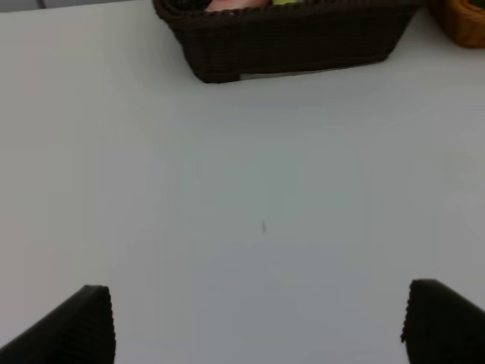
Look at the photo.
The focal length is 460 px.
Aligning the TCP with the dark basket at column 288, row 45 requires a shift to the right.
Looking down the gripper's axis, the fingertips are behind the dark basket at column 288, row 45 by 41.1cm.
